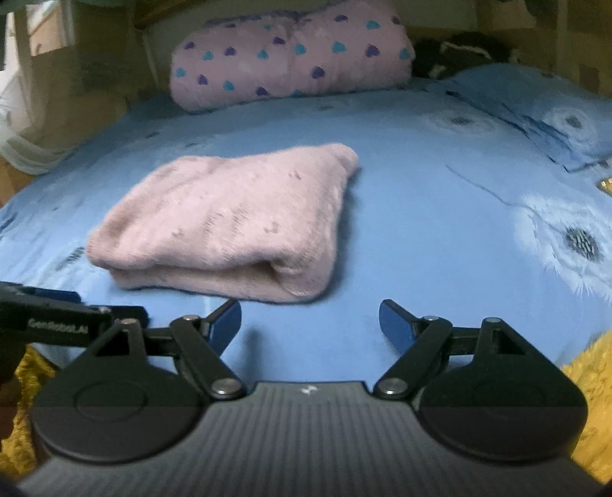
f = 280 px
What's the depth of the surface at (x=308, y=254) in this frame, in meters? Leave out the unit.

0.168

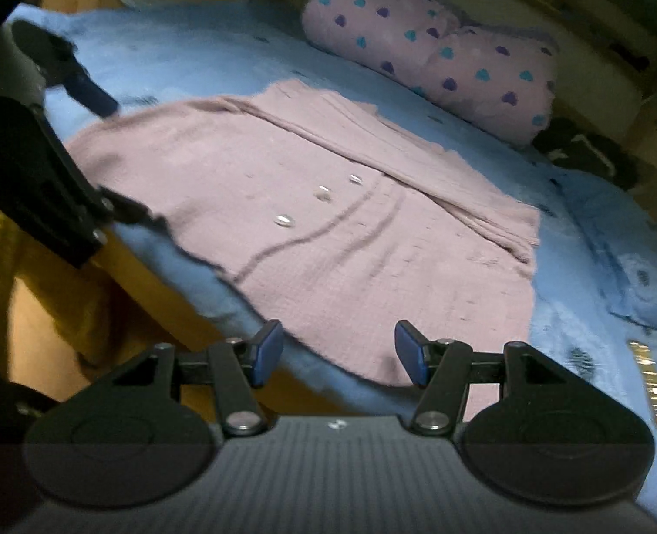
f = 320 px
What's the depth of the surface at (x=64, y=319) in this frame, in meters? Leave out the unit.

0.341

